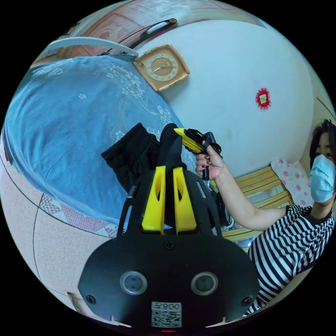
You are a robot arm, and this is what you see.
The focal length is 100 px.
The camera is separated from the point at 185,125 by 128.4 cm.
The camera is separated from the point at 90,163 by 20.8 cm.
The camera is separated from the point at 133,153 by 28.6 cm.
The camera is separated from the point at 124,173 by 25.1 cm.
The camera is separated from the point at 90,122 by 22.4 cm.
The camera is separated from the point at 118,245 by 4.4 cm.
